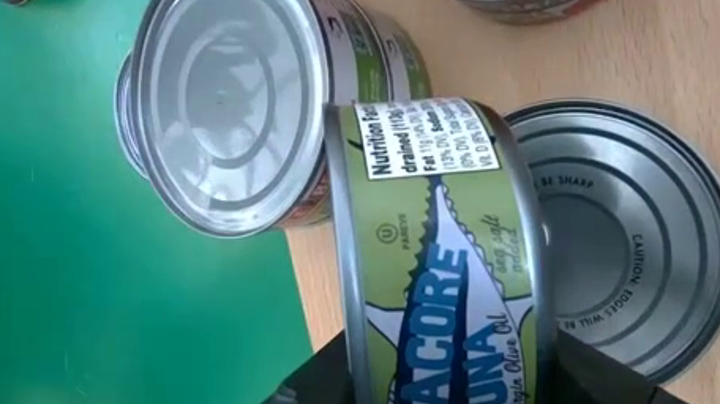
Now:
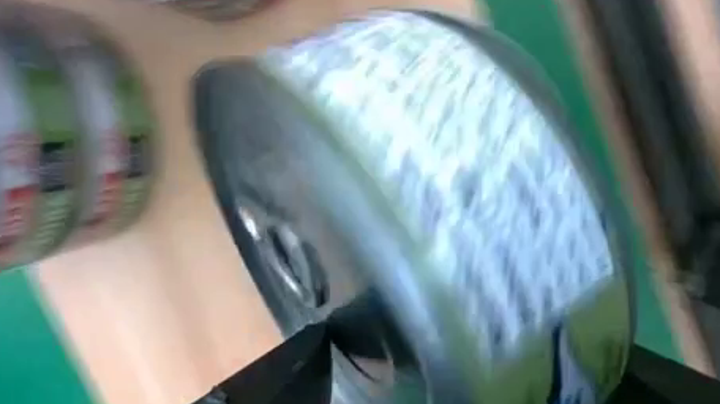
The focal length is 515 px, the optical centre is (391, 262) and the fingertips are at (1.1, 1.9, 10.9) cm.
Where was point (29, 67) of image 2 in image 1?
[360, 52]
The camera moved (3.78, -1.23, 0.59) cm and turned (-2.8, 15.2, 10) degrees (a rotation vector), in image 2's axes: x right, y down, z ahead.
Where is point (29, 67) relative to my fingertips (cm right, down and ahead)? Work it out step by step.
Match in image 1: (360, 52)
Lens distortion: small
With the camera's turn undone = (360, 52) rotated by (2.8, -15.2, -10) degrees = (173, 29)
Disparity in x = 173 − 29 = 144 px
Pixels from centre = 173 − 391 = -218 px
Depth = (focal length × move right − pixels from centre × move ahead) ÷ disparity = (515 × 3.78 − (-218) × 0.59) ÷ 144 = (1946.7 − (-128.62)) ÷ 144 = 2075.32 ÷ 144 = 14.4 cm
Right of the camera ≈ -10.3 cm
Down from the camera ≈ -5.5 cm
Offset = (right, down, depth) − fingertips = (-10.3, -5.5, 14.4) − (1.1, 1.9, 10.9) = (-11.4, -7.4, 3.5) cm
Would closing now pinch that exact spot? no
